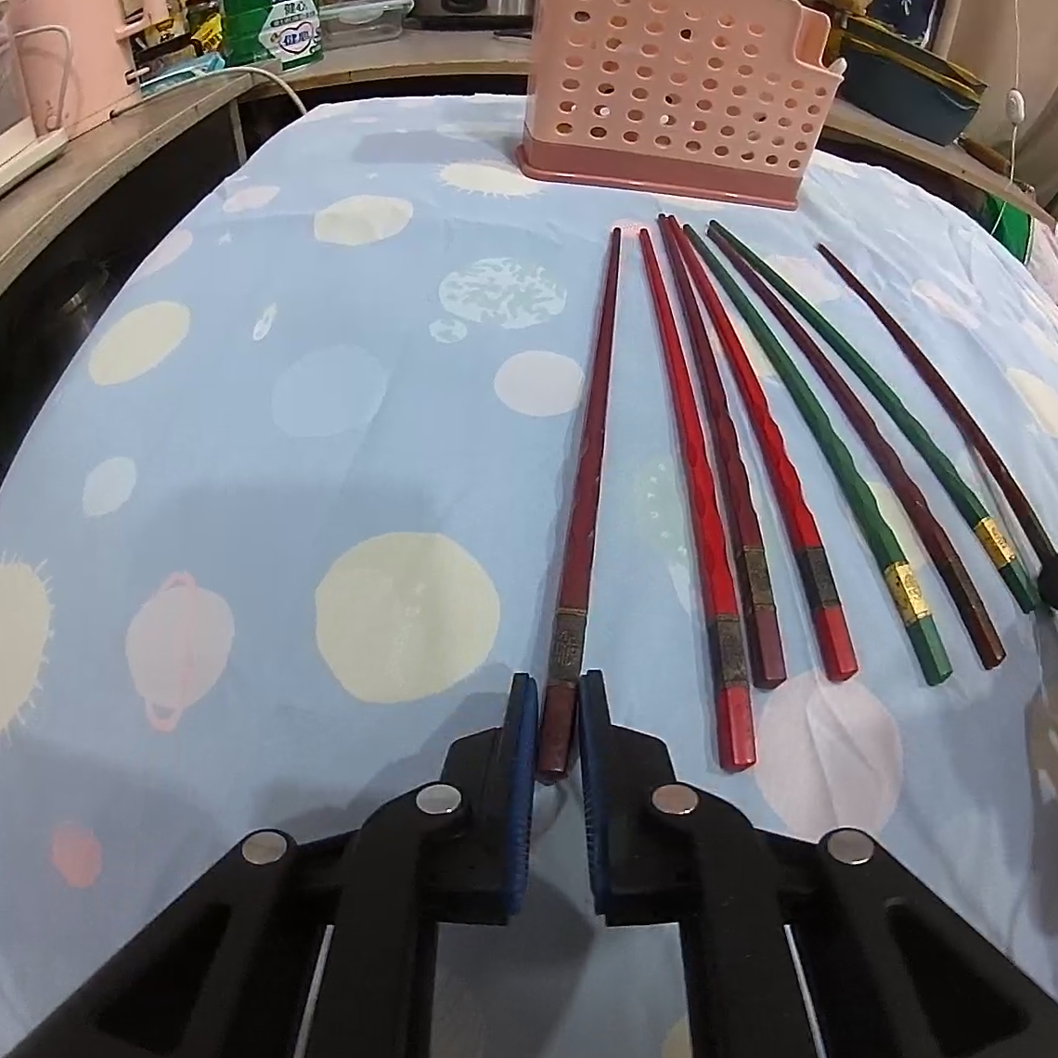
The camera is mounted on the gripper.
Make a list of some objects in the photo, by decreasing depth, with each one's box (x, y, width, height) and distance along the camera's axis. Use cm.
dark red chopstick: [819, 245, 236, 317]; 16.8 cm
green chopstick: [710, 222, 329, 391]; 16.7 cm
bright red chopstick: [639, 228, 117, 543]; 14.8 cm
dark red chopstick: [659, 215, 127, 474]; 14.0 cm
dark red chopstick: [661, 216, 197, 465]; 13.9 cm
dark red chopstick: [536, 228, 85, 553]; 13.7 cm

